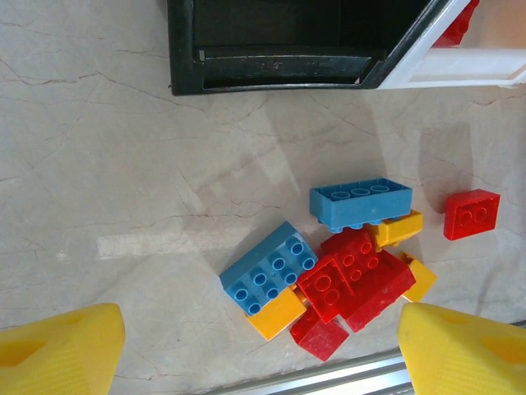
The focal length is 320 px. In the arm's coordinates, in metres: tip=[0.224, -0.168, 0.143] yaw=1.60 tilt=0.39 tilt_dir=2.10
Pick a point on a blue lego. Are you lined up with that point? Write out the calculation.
Blue lego: pixel (273, 267)
Where the gripper would land: (192, 203)
Offset right in the image ≈ 0.047 m
Offset up in the image ≈ -0.042 m
Image right, in the arm's axes = (cos(yaw), sin(yaw)) = (cos(1.60), sin(1.60)) = (-0.029, 1.000)
Image up, in the arm's axes = (-sin(yaw), cos(yaw)) = (-1.000, -0.029)
Move = offset right * image right + offset up * image up = 0.047 * (-0.029, 1.000) + (-0.042) * (-1.000, -0.029) = (0.041, 0.048) m
New position = tip + move = (0.224, -0.168) + (0.041, 0.048) = (0.265, -0.120) m
Length of the move = sqrt(0.041^2 + 0.048^2) = 0.063 m
Lined up (within 0.02 m)? 0.063 >= 0.02, so no
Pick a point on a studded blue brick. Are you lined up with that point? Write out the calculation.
Studded blue brick: pixel (353, 205)
Where the gripper would land: (192, 203)
Offset right in the image ≈ 0.098 m
Offset up in the image ≈ -0.002 m
Image right, in the arm's axes = (cos(yaw), sin(yaw)) = (cos(1.60), sin(1.60)) = (-0.029, 1.000)
Image up, in the arm's axes = (-sin(yaw), cos(yaw)) = (-1.000, -0.029)
Move = offset right * image right + offset up * image up = 0.098 * (-0.029, 1.000) + (-0.002) * (-1.000, -0.029) = (-0.001, 0.098) m
New position = tip + move = (0.224, -0.168) + (-0.001, 0.098) = (0.223, -0.070) m
Length of the move = sqrt((-0.001)^2 + 0.098^2) = 0.098 m
Lined up (within 0.02 m)? 0.098 >= 0.02, so no
